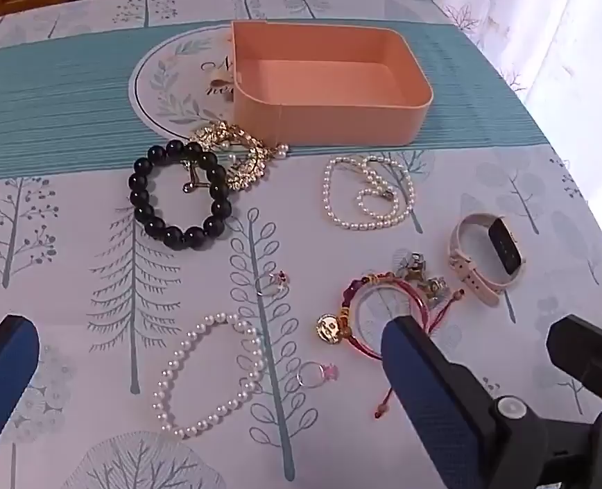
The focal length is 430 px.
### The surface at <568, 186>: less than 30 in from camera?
Yes

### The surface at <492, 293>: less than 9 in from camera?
No

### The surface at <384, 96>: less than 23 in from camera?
Yes

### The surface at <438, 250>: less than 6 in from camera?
No

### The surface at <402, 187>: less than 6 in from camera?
No

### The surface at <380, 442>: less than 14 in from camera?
Yes

